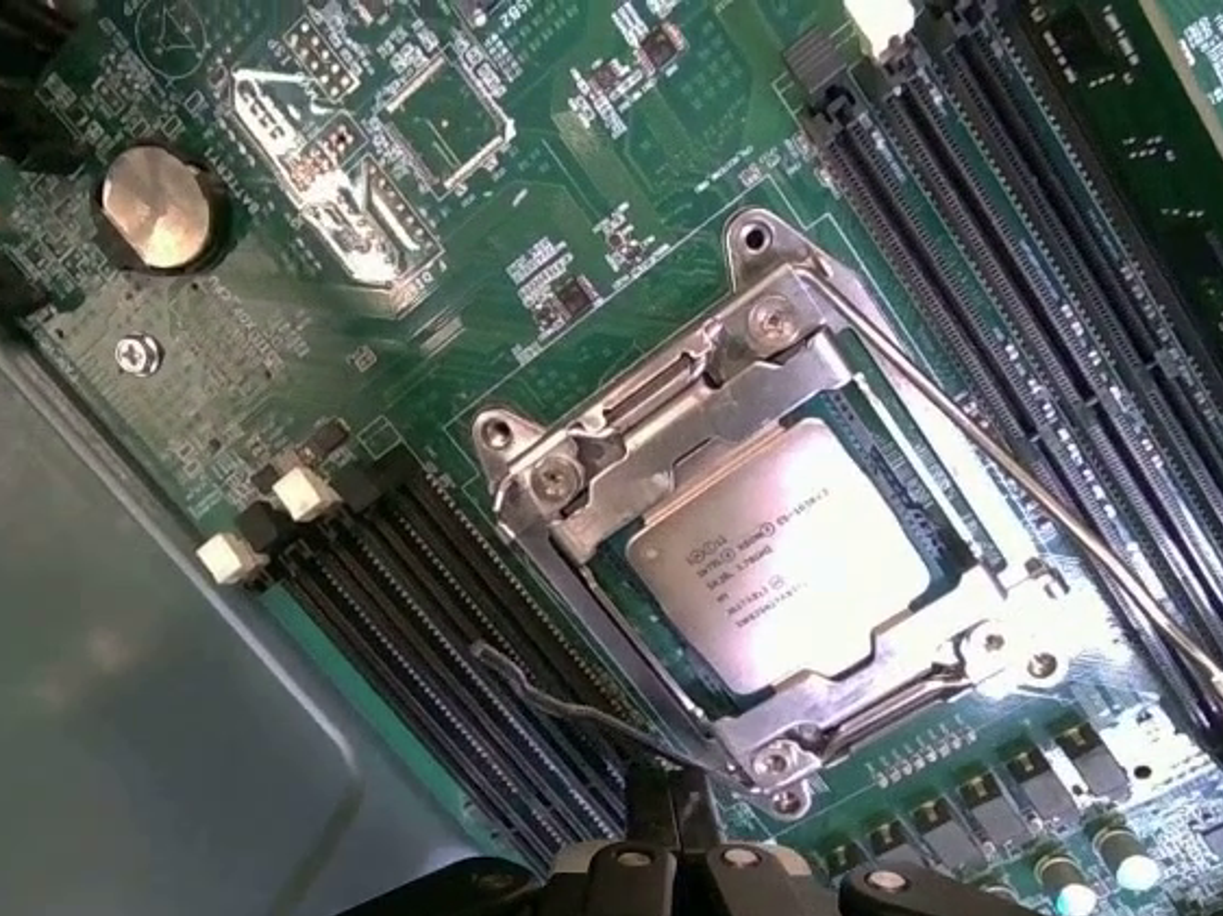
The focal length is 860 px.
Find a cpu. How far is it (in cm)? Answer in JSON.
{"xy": [808, 575], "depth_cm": 15.2}
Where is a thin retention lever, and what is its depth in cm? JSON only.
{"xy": [1106, 560], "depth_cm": 14.8}
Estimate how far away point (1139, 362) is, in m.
0.135
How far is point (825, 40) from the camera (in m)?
0.115
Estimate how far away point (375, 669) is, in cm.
17.2
